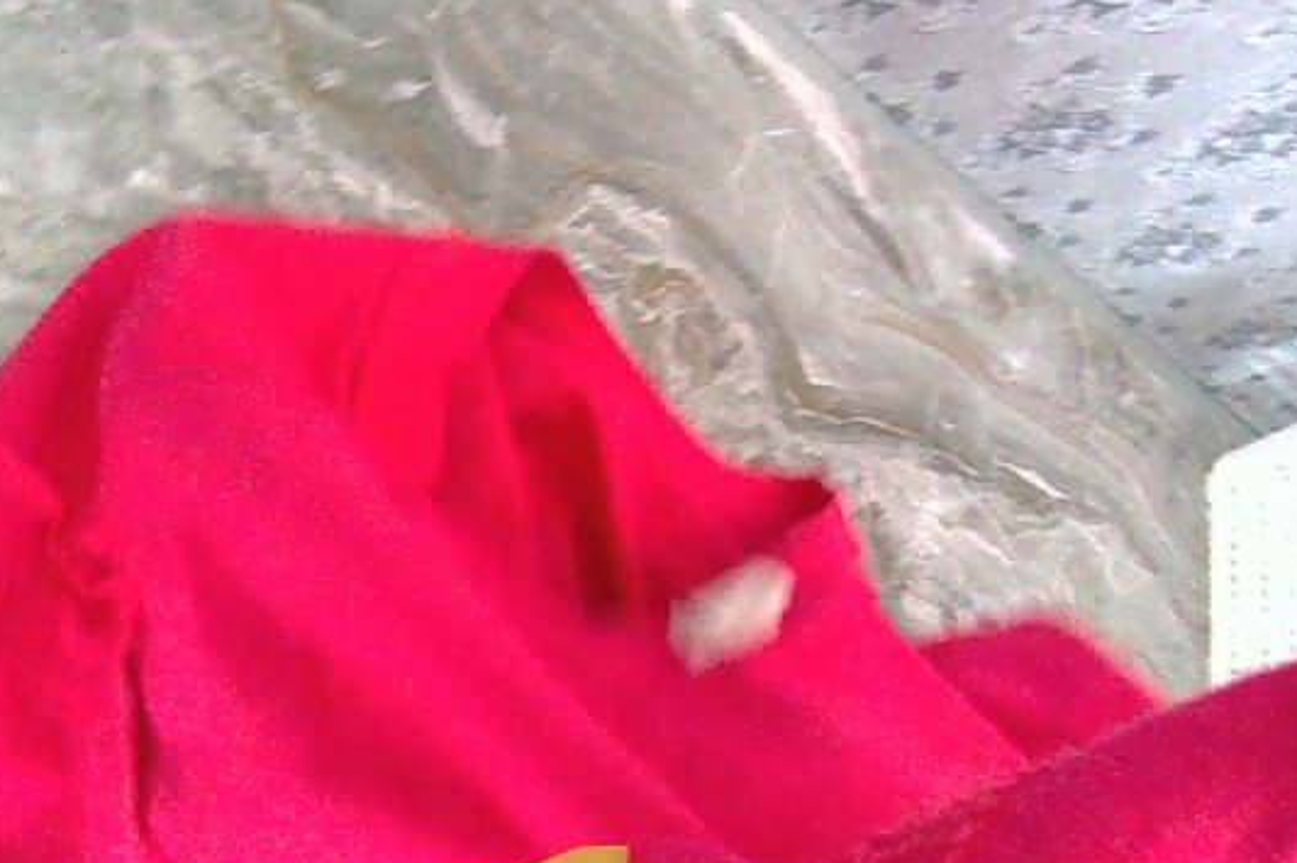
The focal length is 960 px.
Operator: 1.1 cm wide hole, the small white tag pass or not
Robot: no
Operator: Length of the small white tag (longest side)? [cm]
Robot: 4.3
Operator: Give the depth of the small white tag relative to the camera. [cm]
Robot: 29.4
